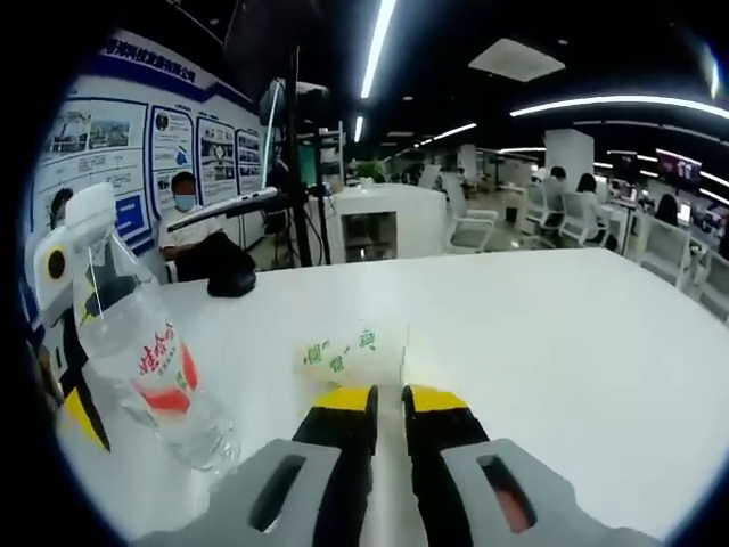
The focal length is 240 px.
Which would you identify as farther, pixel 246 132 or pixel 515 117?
pixel 515 117

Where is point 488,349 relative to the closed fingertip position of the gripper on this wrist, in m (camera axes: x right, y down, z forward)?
(0.088, 0.012, 0.084)

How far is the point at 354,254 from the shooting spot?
2.195 metres

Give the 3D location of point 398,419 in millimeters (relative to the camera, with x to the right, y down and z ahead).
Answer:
(9, 95, 144)

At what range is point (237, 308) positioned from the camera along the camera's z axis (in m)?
0.301

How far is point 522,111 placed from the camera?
10.850 ft

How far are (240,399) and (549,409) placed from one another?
0.821ft

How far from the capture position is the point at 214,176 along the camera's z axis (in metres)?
2.073

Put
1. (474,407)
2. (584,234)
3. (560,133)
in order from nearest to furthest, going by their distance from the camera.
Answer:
(474,407) < (584,234) < (560,133)

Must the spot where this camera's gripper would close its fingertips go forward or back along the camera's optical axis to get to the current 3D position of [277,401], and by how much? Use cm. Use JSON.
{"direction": "forward", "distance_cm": 3.5}

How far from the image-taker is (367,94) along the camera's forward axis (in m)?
3.273

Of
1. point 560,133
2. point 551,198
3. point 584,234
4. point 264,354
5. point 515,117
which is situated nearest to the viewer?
point 264,354

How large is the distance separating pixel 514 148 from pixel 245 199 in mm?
5332

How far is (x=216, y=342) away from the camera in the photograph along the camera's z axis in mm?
227

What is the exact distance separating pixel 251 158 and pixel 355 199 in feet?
8.537

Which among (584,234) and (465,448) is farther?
(584,234)

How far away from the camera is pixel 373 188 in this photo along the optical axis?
243.1 centimetres

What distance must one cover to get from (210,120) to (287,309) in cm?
304.0

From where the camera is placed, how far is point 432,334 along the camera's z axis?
241 mm

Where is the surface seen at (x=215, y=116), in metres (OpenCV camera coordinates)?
(-2.048, -1.961, 1.865)

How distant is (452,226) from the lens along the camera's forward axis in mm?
1896

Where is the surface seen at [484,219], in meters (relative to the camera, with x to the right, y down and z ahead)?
(0.844, -0.509, 1.896)

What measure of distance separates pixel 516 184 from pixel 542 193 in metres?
1.944

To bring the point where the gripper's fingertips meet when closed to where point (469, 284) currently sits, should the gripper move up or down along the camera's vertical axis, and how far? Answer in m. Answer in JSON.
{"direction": "up", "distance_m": 0.048}

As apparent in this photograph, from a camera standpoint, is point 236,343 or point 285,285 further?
point 285,285

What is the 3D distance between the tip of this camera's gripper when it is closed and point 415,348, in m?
0.097

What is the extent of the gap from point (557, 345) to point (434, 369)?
13.7cm
